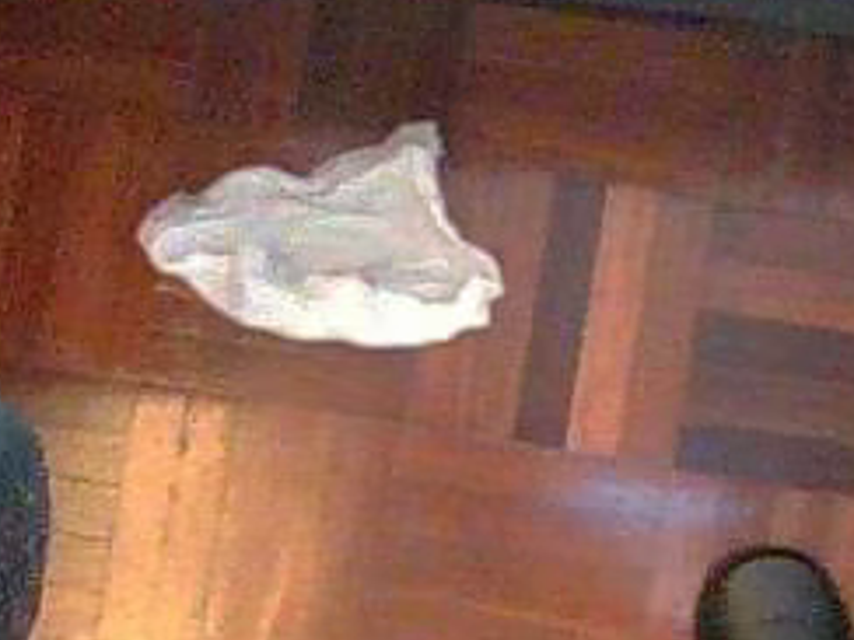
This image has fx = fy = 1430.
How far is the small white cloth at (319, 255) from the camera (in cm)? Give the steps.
Real span ≈ 8.2 cm
Edge pixels: (298, 176), (343, 341)
Span in the image = √((343 − 298)² + (341 − 176)²) = 171 px
Depth = focal length × real span ÷ span in the image = 1430 × 8.2 ÷ 171 = 68.6 cm
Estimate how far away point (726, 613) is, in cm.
65.0
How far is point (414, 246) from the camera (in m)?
0.671
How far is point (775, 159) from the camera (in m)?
0.674
